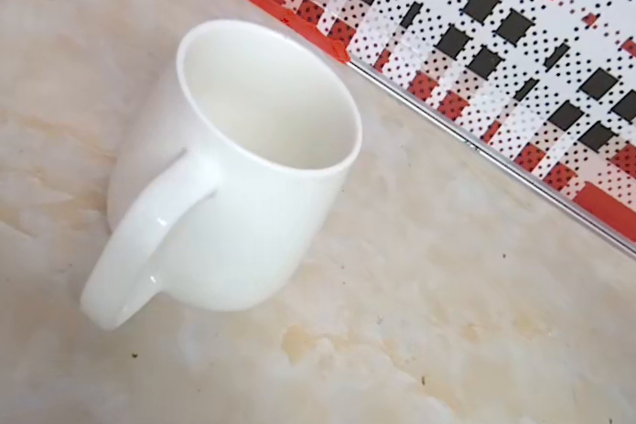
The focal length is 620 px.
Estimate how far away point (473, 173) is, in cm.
44.6
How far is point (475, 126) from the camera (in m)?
0.526
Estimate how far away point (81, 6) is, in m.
0.363
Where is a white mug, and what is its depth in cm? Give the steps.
Location: (225, 241)
Opposite edges: (167, 293), (294, 39)
Span in the image = sqrt((294 - 167)**2 + (293 - 39)**2) = 284 px
True span ~ 11.5 cm
Depth = focal length * true span / span in the image = 620 * 11.5 / 284 = 25.1 cm
